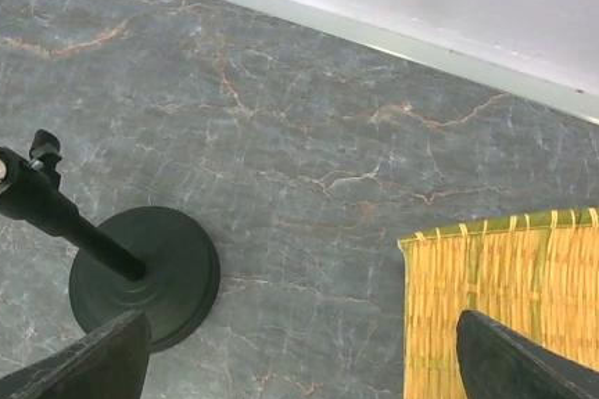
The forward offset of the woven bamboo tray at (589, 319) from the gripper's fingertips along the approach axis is 110 mm.
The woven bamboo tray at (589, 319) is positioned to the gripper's right.
